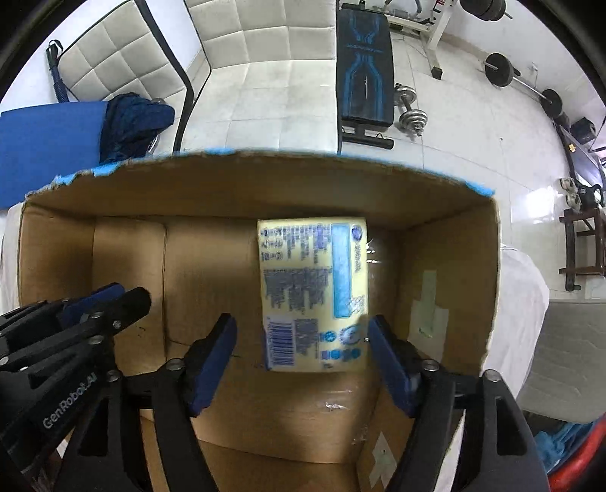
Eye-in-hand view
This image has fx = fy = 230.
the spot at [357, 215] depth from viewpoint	0.130 meters
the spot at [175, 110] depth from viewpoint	0.527 meters
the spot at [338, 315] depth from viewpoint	0.124 meters
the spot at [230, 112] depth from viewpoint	0.512 meters
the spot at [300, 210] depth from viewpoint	0.129 meters
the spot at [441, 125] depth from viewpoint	0.885 meters
